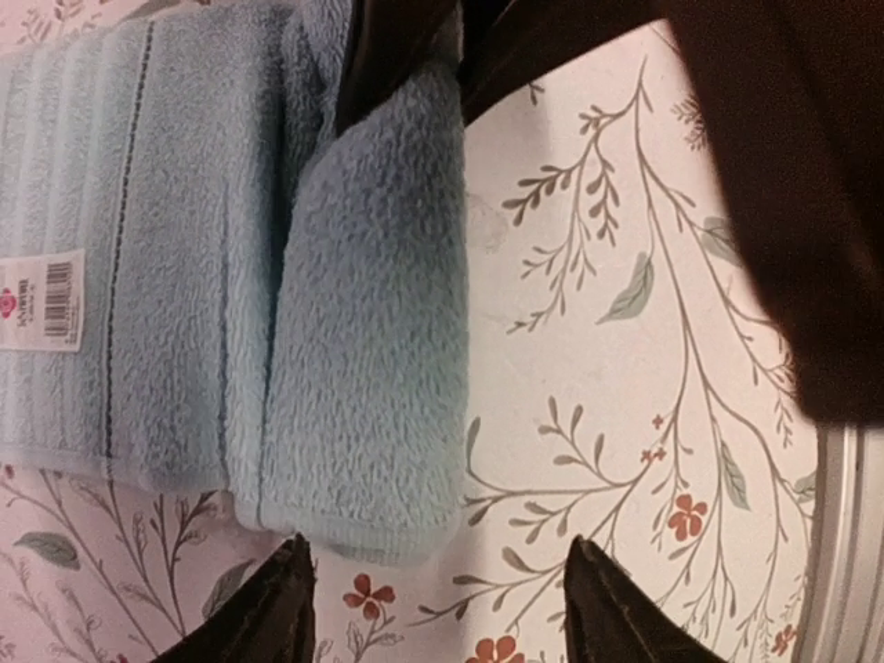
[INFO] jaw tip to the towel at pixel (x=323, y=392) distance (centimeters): 4.5
